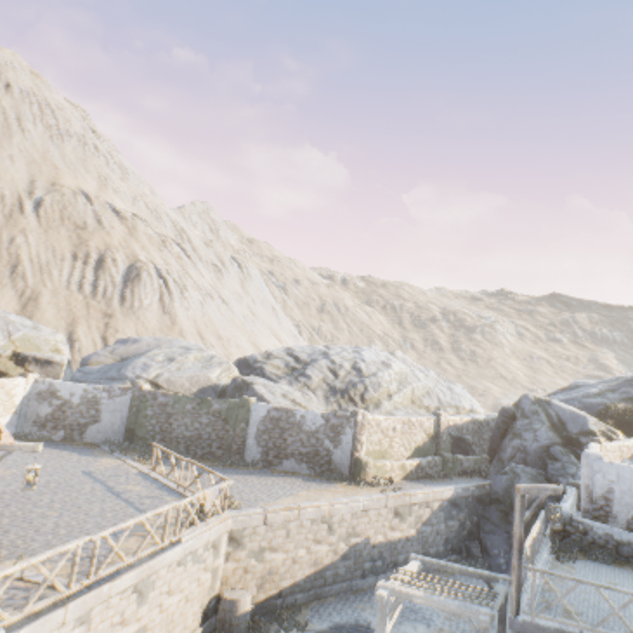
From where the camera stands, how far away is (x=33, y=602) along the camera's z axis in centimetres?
1376

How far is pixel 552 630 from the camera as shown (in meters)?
13.6

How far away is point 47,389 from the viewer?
3298 cm

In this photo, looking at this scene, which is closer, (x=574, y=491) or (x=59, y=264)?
(x=574, y=491)

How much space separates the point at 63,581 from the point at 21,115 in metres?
82.8

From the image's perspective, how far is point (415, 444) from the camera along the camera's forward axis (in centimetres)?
3078

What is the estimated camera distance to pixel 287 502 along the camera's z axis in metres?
23.3

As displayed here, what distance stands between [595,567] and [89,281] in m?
54.4

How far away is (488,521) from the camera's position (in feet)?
91.8

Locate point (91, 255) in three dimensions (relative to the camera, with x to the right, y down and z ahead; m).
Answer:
(-23.93, -7.06, 63.89)

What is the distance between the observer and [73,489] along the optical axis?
2301 cm

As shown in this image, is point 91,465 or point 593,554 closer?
point 593,554

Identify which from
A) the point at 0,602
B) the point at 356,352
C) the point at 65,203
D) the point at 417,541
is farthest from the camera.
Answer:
the point at 65,203

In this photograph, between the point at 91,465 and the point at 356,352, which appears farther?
the point at 356,352

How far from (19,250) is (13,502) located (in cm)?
4554

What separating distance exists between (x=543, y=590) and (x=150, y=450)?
21507 millimetres

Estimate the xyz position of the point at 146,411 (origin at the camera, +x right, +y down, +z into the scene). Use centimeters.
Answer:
(-874, 481, 3212)

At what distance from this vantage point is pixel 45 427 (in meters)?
32.8

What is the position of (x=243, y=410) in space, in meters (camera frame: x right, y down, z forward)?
(-3.47, 4.58, 30.16)

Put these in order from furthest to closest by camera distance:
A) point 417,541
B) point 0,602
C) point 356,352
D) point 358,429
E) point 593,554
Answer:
1. point 356,352
2. point 358,429
3. point 417,541
4. point 593,554
5. point 0,602

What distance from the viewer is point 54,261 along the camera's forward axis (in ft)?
201

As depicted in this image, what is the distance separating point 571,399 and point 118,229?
189ft

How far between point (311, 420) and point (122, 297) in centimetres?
3779
